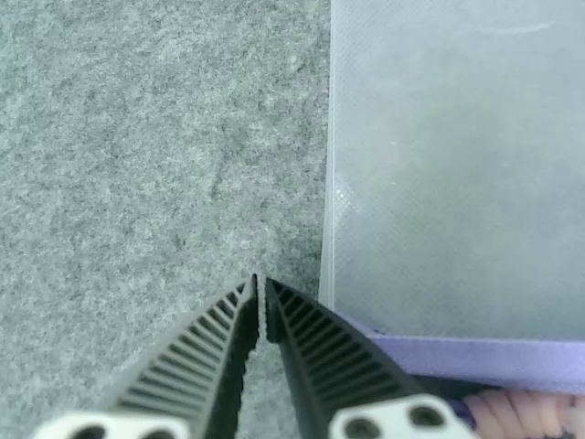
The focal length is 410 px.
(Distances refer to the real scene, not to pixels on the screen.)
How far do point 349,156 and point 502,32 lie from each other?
0.272 ft

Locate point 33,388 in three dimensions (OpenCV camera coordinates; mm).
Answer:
(-101, 66, 162)

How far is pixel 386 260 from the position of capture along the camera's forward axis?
15.4 cm

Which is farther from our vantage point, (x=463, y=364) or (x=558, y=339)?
(x=558, y=339)

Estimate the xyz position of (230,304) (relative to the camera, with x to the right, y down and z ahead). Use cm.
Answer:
(-1.7, 2.4, 11.6)

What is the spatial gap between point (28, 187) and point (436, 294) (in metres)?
0.182

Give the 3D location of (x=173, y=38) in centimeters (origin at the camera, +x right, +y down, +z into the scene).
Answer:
(-5.7, -8.8, 20.0)

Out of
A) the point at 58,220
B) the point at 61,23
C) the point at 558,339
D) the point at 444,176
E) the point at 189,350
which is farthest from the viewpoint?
the point at 61,23

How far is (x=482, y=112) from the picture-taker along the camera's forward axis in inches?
6.43

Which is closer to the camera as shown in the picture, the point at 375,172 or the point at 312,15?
the point at 375,172

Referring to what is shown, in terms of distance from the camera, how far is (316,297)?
0.508 feet

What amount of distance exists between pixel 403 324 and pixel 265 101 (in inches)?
4.27

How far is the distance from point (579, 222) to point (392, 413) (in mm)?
116

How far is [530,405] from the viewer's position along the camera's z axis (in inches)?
4.39

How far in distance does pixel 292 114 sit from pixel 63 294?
12.2 cm

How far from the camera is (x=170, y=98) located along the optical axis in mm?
190

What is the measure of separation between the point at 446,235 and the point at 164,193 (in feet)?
0.379

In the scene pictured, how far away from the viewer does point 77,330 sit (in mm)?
166

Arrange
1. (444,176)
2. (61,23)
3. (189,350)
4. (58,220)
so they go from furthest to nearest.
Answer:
(61,23) > (58,220) > (444,176) > (189,350)

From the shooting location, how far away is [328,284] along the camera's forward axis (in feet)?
0.508

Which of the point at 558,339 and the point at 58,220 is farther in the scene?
the point at 58,220

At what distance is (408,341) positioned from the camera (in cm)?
11.8

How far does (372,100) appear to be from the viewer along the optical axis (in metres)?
0.173
